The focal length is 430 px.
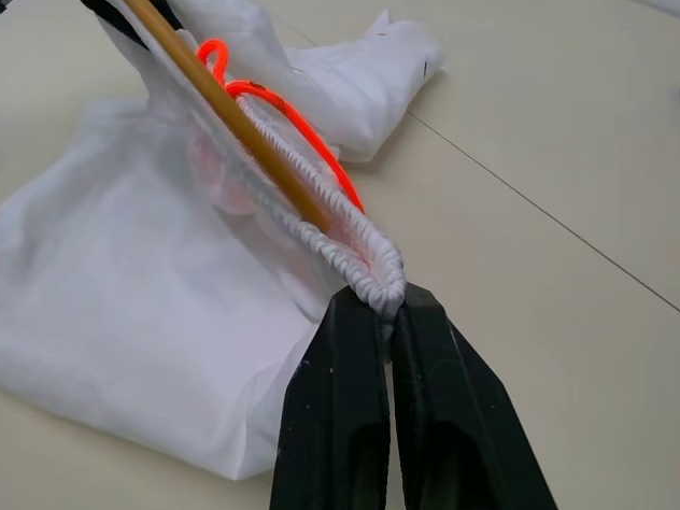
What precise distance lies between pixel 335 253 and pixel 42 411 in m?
0.192

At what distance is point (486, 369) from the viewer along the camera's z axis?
0.220 feet

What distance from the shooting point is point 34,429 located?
0.188 metres

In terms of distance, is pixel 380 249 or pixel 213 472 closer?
pixel 380 249

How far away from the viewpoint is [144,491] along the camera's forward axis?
172mm

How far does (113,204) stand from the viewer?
0.264 metres

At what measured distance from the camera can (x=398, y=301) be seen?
7.8 cm

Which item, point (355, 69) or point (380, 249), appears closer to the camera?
point (380, 249)

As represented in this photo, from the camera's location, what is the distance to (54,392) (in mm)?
198

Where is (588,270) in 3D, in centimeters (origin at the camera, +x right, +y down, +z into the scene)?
(14.5, 0.9, 24.9)

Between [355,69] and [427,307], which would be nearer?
[427,307]

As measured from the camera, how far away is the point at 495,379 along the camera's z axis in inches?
2.60

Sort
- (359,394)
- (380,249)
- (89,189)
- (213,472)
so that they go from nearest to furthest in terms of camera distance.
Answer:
(359,394) → (380,249) → (213,472) → (89,189)

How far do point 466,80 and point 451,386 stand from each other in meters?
0.374

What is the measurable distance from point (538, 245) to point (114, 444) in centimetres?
25.0

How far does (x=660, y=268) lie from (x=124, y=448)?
30.3cm

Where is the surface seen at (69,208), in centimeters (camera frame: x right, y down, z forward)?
(-17.3, -3.0, 26.7)

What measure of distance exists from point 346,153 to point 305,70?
0.236 feet

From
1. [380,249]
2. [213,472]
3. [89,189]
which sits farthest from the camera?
[89,189]

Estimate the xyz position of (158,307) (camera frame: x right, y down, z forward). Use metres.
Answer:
(-0.095, 0.027, 0.220)

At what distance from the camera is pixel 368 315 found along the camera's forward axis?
2.96 inches

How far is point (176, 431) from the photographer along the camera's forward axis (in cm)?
18.5

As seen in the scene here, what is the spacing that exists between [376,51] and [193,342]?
282mm
